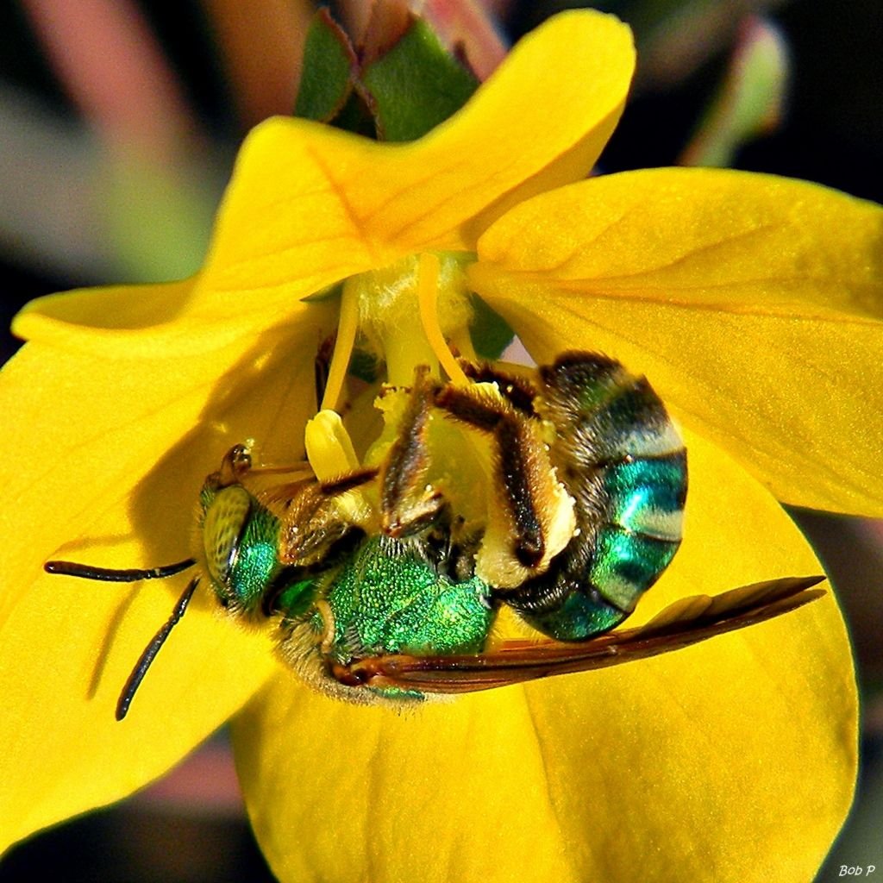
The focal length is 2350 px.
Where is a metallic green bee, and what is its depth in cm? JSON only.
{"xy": [469, 548], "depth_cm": 3.7}
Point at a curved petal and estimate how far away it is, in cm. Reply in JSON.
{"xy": [422, 178], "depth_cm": 3.3}
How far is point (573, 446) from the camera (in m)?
0.036
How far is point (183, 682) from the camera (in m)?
0.041
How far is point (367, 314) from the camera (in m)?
0.039
